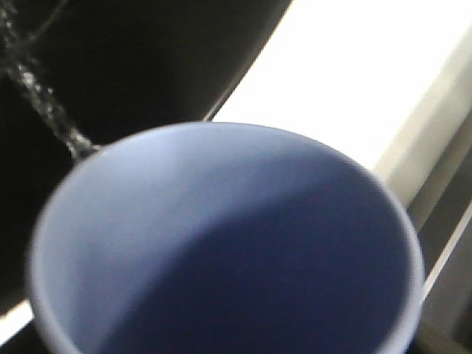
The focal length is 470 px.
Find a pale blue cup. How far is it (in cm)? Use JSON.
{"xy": [229, 277], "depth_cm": 16.2}
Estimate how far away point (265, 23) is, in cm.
18.5
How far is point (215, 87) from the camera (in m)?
0.19
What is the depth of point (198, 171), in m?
0.14
